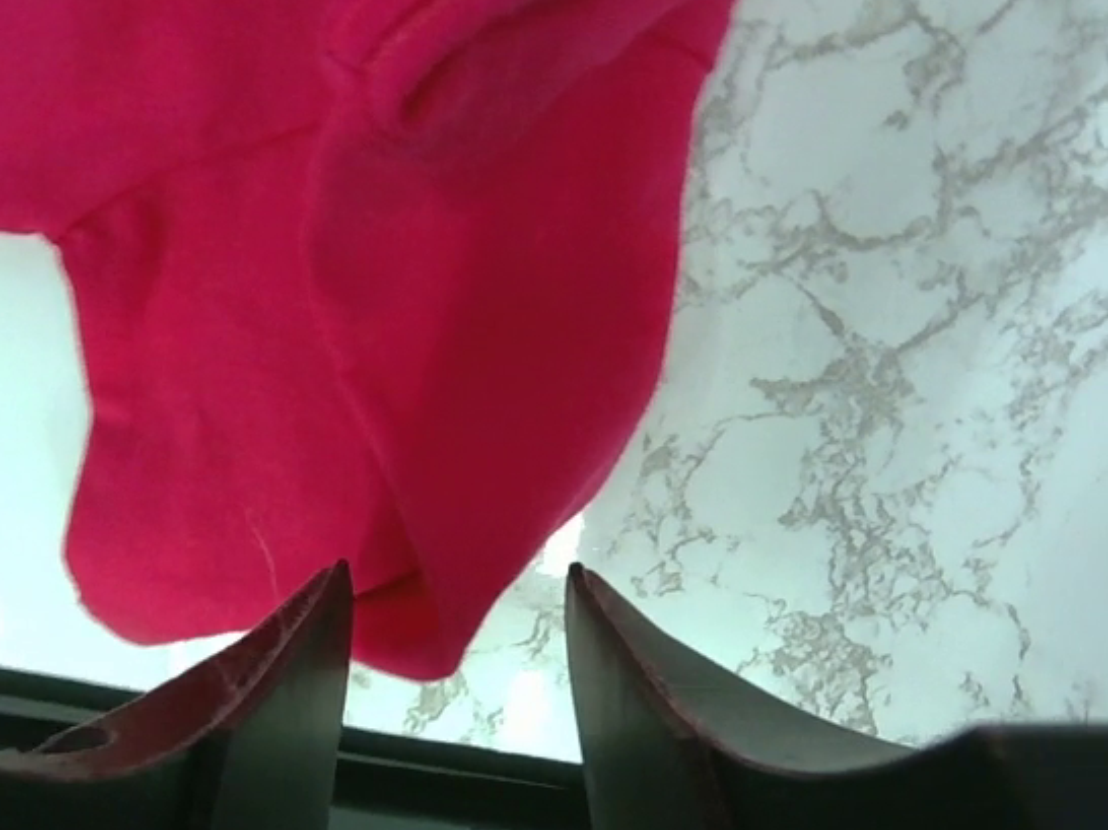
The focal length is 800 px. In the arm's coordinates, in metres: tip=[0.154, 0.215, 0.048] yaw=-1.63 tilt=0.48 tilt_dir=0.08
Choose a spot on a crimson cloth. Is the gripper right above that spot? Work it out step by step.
Crimson cloth: pixel (360, 226)
Spot straight below the gripper: (465, 533)
Gap right in the image ≈ -0.021 m
Gap up in the image ≈ 0.063 m
Image right, in the arm's axes = (cos(yaw), sin(yaw)) = (cos(-1.63), sin(-1.63)) = (-0.059, -0.998)
Image up, in the arm's axes = (-sin(yaw), cos(yaw)) = (0.998, -0.059)
Move = gap right · image right + gap up · image up = -0.021 · (-0.059, -0.998) + 0.063 · (0.998, -0.059) = (0.064, 0.017) m
New position = tip + move = (0.154, 0.215) + (0.064, 0.017) = (0.218, 0.232) m
Length of the move = √(0.064² + 0.017²) = 0.066 m
Lined up (within 0.02 m)? 0.066 ≥ 0.02, so no
